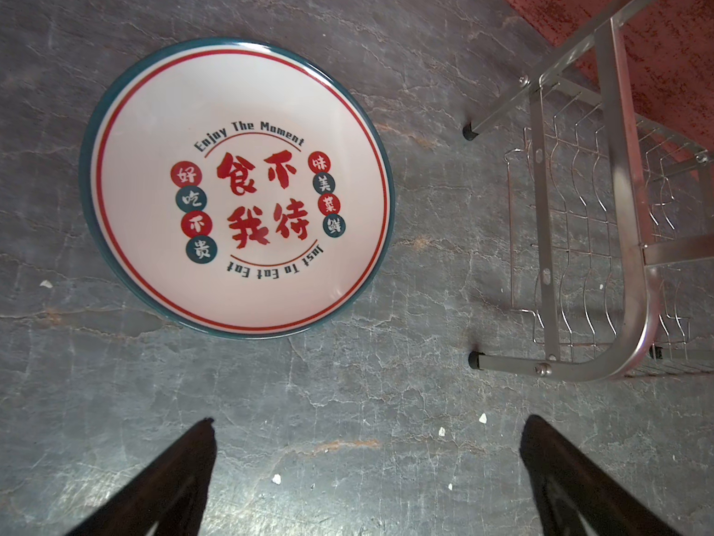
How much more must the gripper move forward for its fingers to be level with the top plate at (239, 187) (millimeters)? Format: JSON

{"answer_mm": 160}

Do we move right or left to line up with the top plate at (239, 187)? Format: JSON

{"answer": "left"}

